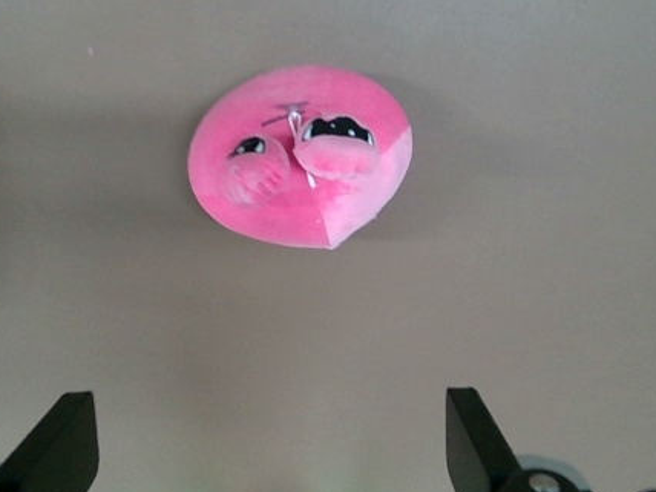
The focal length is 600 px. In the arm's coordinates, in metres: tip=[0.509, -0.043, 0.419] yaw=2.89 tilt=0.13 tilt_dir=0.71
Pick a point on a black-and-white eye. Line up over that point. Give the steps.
Black-and-white eye: pixel (324, 127)
Going straight down, the gripper lands at: (321, 185)
Error right in the picture ≈ 0.003 m
Error up in the picture ≈ 0.042 m
Picture right, in the arm's axes = (cos(yaw), sin(yaw)) = (cos(2.89), sin(2.89)) = (-0.969, 0.249)
Picture up, in the arm's axes = (-sin(yaw), cos(yaw)) = (-0.249, -0.969)
Move = error right × picture right + error up × picture up = 0.003 × (-0.969, 0.249) + 0.042 × (-0.249, -0.969) = (-0.013, -0.040) m
Goal = tip + move = (0.509, -0.043) + (-0.013, -0.040) = (0.496, -0.083) m
Length of the move = √((-0.013)² + (-0.040)²) = 0.042 m
Already lined up (within 0.02 m)? 0.042 ≥ 0.02, so no
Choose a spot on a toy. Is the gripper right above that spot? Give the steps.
Toy: pixel (299, 155)
Going straight down, the gripper lands at: (321, 185)
Error right in the picture ≈ -0.014 m
Error up in the picture ≈ 0.025 m
Picture right, in the arm's axes = (cos(yaw), sin(yaw)) = (cos(2.89), sin(2.89)) = (-0.969, 0.249)
Picture up, in the arm's axes = (-sin(yaw), cos(yaw)) = (-0.249, -0.969)
Move = error right × picture right + error up × picture up = -0.014 × (-0.969, 0.249) + 0.025 × (-0.249, -0.969) = (0.007, -0.028) m
Goal = tip + move = (0.509, -0.043) + (0.007, -0.028) = (0.516, -0.071) m
Length of the move = √(0.007² + (-0.028)²) = 0.029 m
Lined up (within 0.02 m)? 0.029 ≥ 0.02, so no
